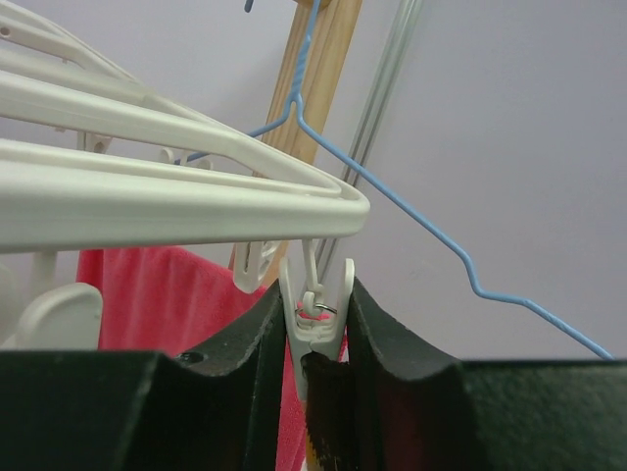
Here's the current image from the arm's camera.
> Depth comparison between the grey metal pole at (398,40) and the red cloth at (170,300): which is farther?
the grey metal pole
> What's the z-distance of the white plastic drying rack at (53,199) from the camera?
About 2.2 inches.
